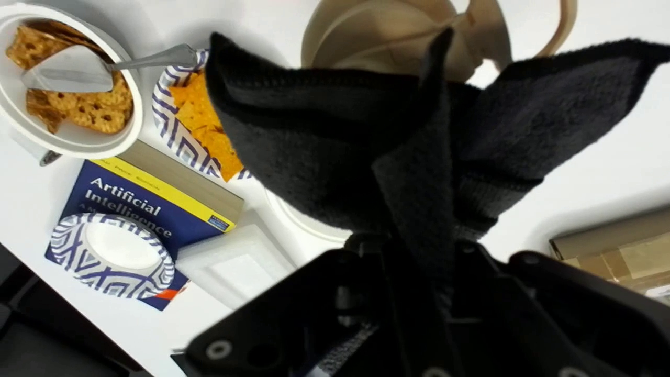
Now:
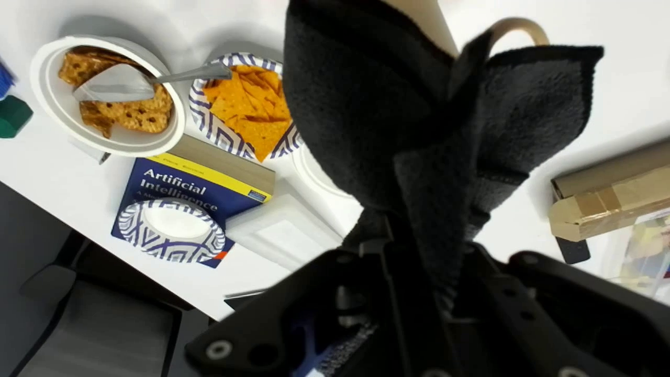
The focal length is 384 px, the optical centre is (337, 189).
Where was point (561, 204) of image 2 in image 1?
hidden
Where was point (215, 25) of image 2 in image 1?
[193, 21]
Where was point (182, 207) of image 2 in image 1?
[127, 225]
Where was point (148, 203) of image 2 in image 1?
[88, 216]
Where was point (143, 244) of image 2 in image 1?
[78, 269]
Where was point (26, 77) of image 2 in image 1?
out of view
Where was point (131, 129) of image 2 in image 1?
[81, 125]
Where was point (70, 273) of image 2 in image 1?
[5, 310]
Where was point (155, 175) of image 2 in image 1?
[103, 185]
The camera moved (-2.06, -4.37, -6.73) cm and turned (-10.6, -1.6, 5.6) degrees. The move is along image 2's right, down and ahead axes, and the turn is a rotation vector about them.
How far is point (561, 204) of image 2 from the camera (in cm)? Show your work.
Same point in image 1: hidden, so can't triangulate
Depth by eye ≈ 56.2 cm
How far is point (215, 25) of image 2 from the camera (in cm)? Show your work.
Same point in image 1: (193, 21)
Lens distortion: small
Corrected for the turn = (193, 21) rotated by (10.6, 1.6, -5.6) degrees = (170, -53)
Parallax in y = -53 - 25 = -78 px
Pixels from centre = -53 - 189 = -242 px
Depth = (focal length · move down - pixels from centre · move ahead) / parallax = (384 · (-4.37) - (-242) · (-6.73)) / (-78) = (-1678.08 - 1628.66) / (-78) = -3306.74 / (-78) = 42.4 cm
